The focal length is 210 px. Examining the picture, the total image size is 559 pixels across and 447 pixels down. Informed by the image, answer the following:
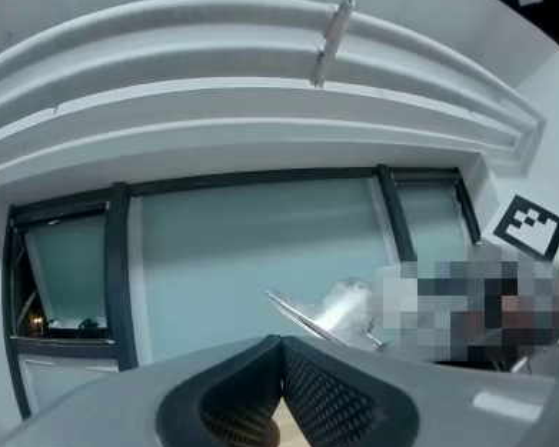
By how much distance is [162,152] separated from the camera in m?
0.937

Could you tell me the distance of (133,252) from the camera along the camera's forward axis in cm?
109.1

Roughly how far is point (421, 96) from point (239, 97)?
3.376ft

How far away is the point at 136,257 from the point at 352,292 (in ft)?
4.089

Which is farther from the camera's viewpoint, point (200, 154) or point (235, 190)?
point (235, 190)

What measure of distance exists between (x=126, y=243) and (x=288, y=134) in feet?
3.488

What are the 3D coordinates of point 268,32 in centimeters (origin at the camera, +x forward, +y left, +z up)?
(72.4, 4.7, 78.3)

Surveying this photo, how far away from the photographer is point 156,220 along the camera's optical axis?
1173mm

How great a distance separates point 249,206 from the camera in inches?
50.94

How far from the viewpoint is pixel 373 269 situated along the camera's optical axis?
1324 millimetres

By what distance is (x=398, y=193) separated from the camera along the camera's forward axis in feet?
4.658

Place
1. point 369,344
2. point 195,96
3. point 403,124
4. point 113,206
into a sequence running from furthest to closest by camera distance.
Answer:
point 403,124
point 113,206
point 195,96
point 369,344

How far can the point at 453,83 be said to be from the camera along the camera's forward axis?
0.990 metres

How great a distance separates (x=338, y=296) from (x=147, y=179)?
1.281m

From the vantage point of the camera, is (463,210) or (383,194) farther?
(463,210)

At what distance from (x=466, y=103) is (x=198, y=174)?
182.3 cm

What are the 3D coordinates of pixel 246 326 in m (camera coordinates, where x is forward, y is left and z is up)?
(1.100, 0.180, -0.561)

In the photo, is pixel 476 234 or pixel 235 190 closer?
pixel 235 190

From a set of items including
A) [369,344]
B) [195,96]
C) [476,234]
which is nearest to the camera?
[369,344]

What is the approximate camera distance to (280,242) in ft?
4.155

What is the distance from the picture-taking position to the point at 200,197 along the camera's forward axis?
1.257m

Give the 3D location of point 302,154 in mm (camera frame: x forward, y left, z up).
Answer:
(1198, -129, 390)

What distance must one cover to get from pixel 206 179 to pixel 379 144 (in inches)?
41.00
